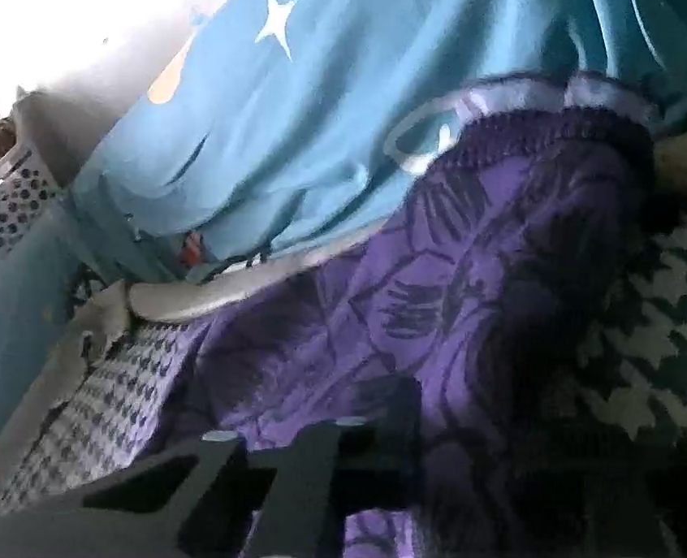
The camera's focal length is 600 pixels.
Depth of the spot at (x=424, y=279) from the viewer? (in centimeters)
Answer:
About 19.2 centimeters.
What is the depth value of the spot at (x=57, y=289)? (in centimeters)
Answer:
Looks like 68.0 centimeters.
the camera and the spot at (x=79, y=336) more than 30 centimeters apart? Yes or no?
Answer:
Yes
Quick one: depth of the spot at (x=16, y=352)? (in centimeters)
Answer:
Around 63.6 centimeters.
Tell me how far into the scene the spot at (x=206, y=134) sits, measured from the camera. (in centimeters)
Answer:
Roughly 42.2 centimeters from the viewpoint.
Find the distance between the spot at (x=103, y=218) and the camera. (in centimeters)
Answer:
64.9 centimeters.
